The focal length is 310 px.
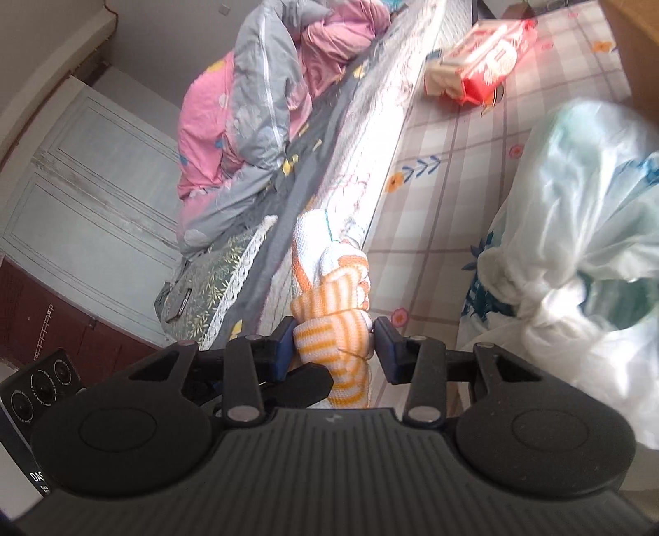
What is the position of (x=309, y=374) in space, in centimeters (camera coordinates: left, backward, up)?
(1.0, -11.9, -5.0)

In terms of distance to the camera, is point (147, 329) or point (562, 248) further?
point (147, 329)

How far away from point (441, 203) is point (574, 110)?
21.2 cm

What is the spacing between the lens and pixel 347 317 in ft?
0.42

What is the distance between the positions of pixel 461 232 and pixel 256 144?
73.7cm

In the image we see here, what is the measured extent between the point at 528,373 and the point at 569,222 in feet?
0.27

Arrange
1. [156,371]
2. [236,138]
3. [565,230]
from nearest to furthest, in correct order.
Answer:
[156,371] < [565,230] < [236,138]

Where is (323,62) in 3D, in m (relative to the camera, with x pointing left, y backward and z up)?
(0.038, -0.930, 0.660)

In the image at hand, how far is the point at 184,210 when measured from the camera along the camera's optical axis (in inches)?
47.23

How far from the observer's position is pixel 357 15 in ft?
2.63

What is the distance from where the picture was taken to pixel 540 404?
5.2cm

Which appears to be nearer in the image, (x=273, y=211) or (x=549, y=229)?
(x=549, y=229)

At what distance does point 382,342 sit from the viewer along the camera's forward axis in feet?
0.37

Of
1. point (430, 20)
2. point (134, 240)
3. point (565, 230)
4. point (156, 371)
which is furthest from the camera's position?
point (134, 240)

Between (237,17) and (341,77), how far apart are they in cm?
171.9

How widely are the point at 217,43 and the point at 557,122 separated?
2.89 metres

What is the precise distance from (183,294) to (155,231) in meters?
2.06

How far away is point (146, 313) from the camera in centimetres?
222.0

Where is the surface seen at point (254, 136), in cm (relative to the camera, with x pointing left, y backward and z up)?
(23.5, -84.4, 34.2)

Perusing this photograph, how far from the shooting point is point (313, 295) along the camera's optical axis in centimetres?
13.6

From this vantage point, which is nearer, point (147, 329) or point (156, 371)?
point (156, 371)

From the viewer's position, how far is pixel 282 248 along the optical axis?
1.549 ft

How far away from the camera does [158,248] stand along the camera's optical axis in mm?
2353
